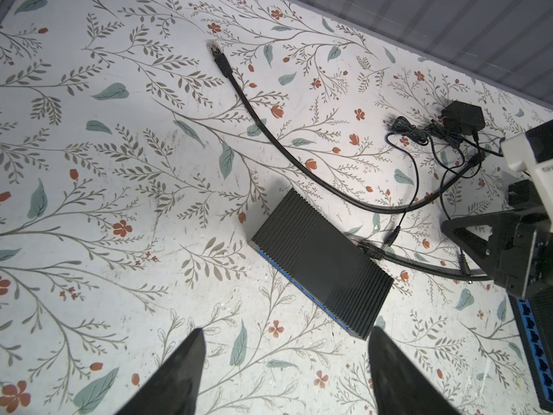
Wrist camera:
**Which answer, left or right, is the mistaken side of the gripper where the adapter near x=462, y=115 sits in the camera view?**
Left

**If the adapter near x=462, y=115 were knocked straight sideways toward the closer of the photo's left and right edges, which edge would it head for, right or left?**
Right

